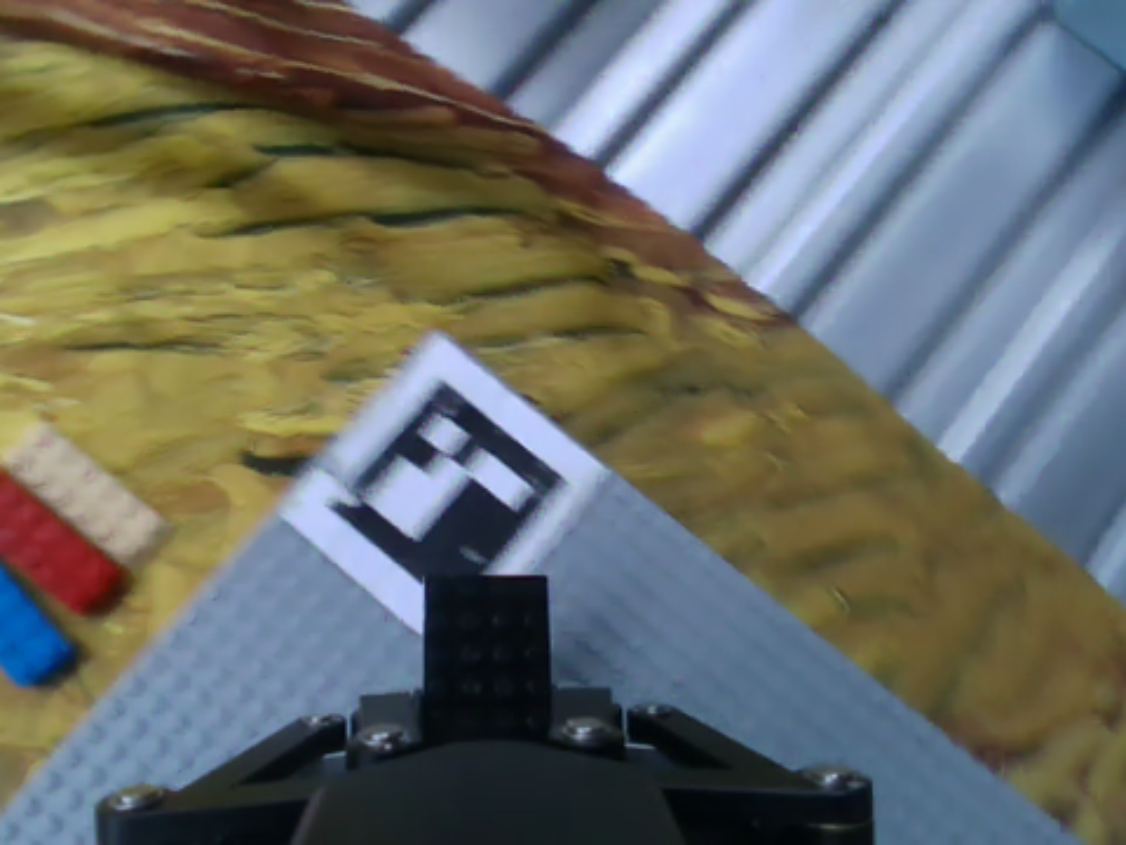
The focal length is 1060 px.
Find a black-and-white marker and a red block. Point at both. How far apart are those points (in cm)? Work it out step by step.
Black-and-white marker: at (453, 480), depth ≈ 30.7 cm
Red block: at (31, 538), depth ≈ 28.8 cm
Difference in the image plane ≈ 11.4 cm
Depth difference = 30.7 − 28.8 = 1.9 cm
Total distance = √(difference in the image plane² + depth difference²) = √(11.4² + 1.9²) = 11.6 cm
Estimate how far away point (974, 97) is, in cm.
34.8
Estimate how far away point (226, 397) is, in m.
0.308
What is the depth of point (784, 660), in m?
0.305
